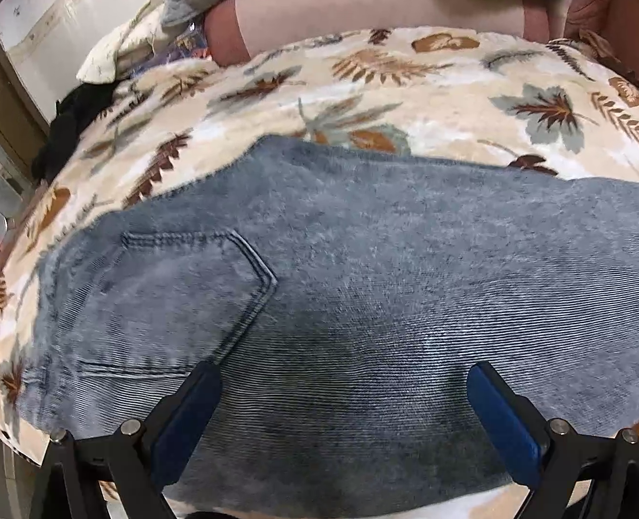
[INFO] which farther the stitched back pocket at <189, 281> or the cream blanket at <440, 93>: cream blanket
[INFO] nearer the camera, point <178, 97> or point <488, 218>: point <488, 218>
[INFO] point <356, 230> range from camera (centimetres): 16.6
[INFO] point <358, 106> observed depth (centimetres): 27.7
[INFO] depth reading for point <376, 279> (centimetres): 14.5
